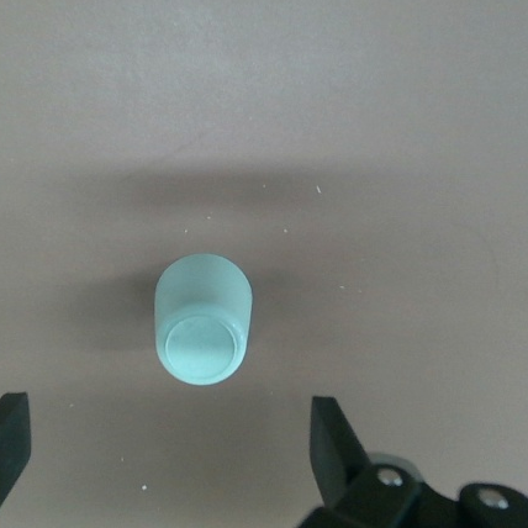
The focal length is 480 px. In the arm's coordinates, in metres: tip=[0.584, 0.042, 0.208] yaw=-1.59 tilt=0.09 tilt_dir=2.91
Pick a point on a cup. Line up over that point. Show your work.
Cup: pixel (204, 322)
Where the gripper would land: (194, 259)
Offset right in the picture ~ 0.008 m
Offset up in the picture ~ -0.021 m
Picture right, in the arm's axes = (cos(yaw), sin(yaw)) = (cos(-1.59), sin(-1.59)) = (-0.019, -1.000)
Picture up, in the arm's axes = (-sin(yaw), cos(yaw)) = (1.000, -0.019)
Move = offset right * picture right + offset up * picture up = 0.008 * (-0.019, -1.000) + (-0.021) * (1.000, -0.019) = (-0.021, -0.008) m
Target = tip + move = (0.584, 0.042) + (-0.021, -0.008) = (0.563, 0.034) m
Distance to move = sqrt((-0.021)**2 + (-0.008)**2) = 0.022 m
Lined up to begin with (within 0.02 m)? 0.022 >= 0.02, so no
